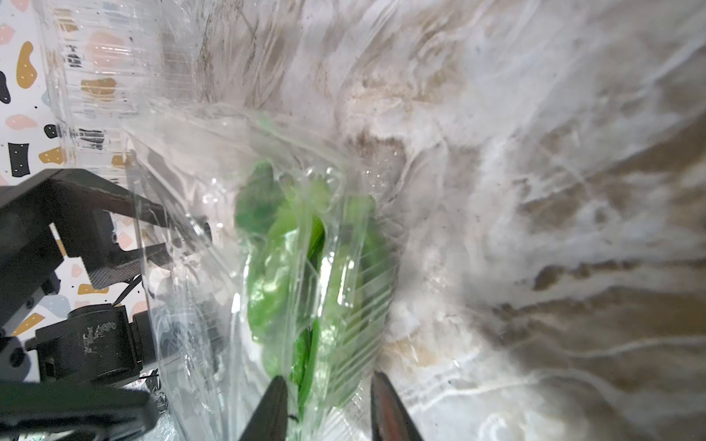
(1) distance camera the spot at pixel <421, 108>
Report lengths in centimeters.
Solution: 11.4cm
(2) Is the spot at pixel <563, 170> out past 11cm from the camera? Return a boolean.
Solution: false
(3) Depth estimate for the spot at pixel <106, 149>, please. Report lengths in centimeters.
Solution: 52.9cm
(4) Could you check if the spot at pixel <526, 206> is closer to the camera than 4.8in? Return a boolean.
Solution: true
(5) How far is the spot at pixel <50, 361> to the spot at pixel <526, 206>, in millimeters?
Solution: 427mm
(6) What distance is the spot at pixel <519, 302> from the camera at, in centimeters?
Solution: 10.0cm
